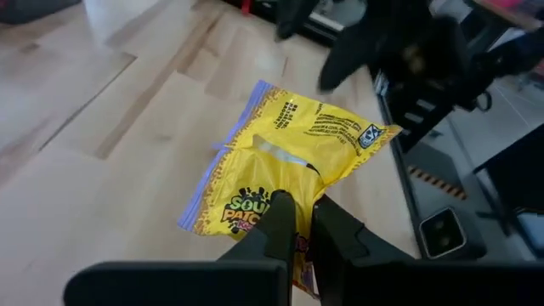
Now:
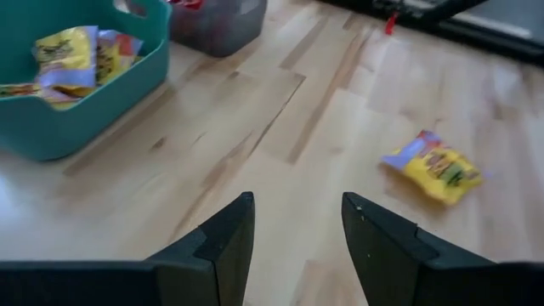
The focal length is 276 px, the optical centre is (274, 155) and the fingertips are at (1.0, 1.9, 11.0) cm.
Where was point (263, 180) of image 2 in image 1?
[56, 180]
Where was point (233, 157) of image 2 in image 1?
[11, 154]
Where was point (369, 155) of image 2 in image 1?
[199, 142]
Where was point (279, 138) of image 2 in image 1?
[88, 127]
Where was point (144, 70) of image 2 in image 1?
out of view
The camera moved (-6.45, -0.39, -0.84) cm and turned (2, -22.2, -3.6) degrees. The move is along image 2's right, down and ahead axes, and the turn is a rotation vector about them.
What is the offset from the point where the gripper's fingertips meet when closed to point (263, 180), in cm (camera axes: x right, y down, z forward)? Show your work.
Match in image 1: (56, 180)
Lens distortion: small
With the camera's turn undone = (56, 180) rotated by (-2, 22.2, 3.6) degrees = (193, 176)
Disparity in x = 193 - 263 = -70 px
Pixels from centre = 193 - 274 = -81 px
Depth = (focal length × move right - pixels from centre × move ahead) / disparity = (276 × (-6.45) - (-81) × (-0.84)) / (-70) = (-1780.2 - 68.04) / (-70) = -1848.24 / (-70) = 26.4 cm
Right of the camera = (x - centre x) × depth / focal length = (263 - 274) × 26.4 / 276 = -1.1 cm
Down from the camera = (y - centre y) × depth / focal length = (180 - 155) × 26.4 / 276 = 2.4 cm
From the fingertips = (right, down, depth) - fingertips = (-1.1, 2.4, 26.4) - (1.0, 1.9, 11.0) = (-2.1, 0.5, 15.4) cm
Is that point where the fingertips would close? no
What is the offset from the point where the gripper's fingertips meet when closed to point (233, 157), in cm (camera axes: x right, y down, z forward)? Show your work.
Match in image 1: (11, 154)
Lens distortion: small
With the camera's turn undone = (11, 154) rotated by (-2, 22.2, 3.6) degrees = (166, 153)
Disparity in x = 166 - 233 = -67 px
Pixels from centre = 166 - 274 = -108 px
Depth = (focal length × move right - pixels from centre × move ahead) / disparity = (276 × (-6.45) - (-108) × (-0.84)) / (-67) = (-1780.2 - 90.72) / (-67) = -1870.92 / (-67) = 27.9 cm
Right of the camera = (x - centre x) × depth / focal length = (233 - 274) × 27.9 / 276 = -4.1 cm
Down from the camera = (y - centre y) × depth / focal length = (157 - 155) × 27.9 / 276 = 0.2 cm
From the fingertips = (right, down, depth) - fingertips = (-4.1, 0.2, 27.9) - (1.0, 1.9, 11.0) = (-5.1, -1.7, 16.9) cm
Is that point where the fingertips would close? no
